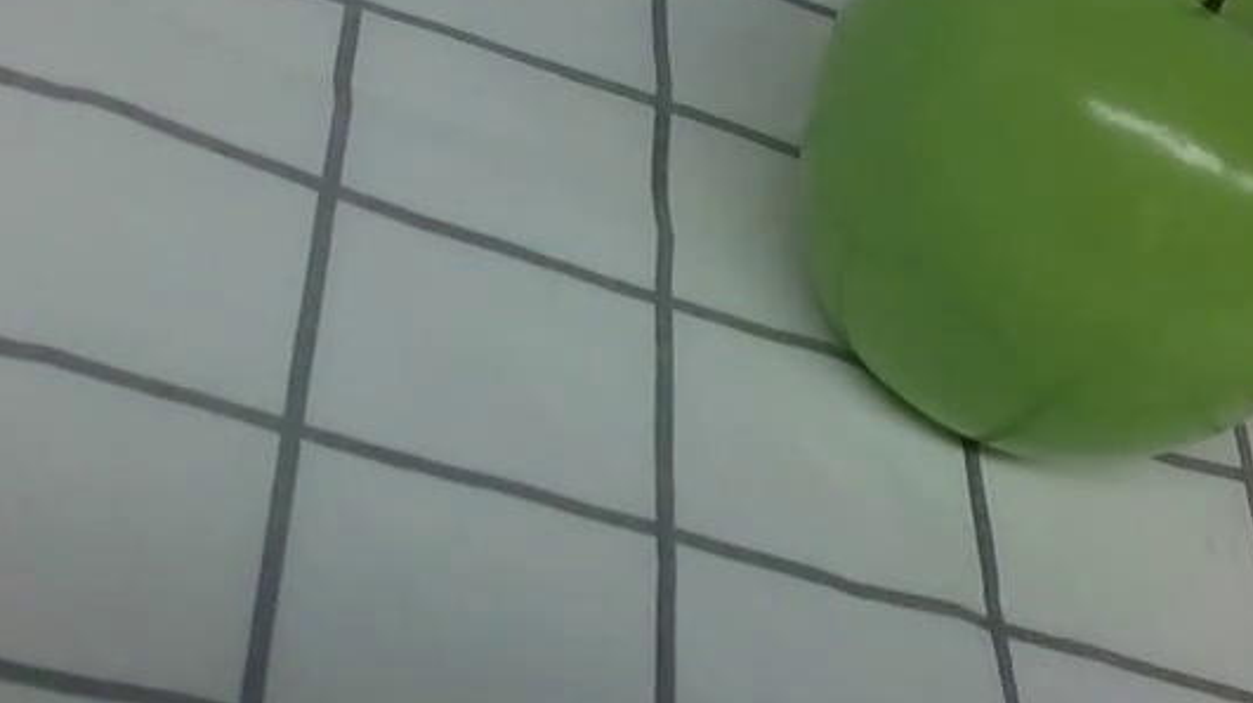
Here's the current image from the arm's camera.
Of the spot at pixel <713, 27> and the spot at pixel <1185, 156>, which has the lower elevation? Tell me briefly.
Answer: The spot at pixel <713, 27> is lower.
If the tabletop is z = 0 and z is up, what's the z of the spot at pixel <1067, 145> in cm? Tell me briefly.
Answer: It's 5.6 cm up.
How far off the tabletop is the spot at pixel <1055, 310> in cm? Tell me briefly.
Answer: It's 3.9 cm up.
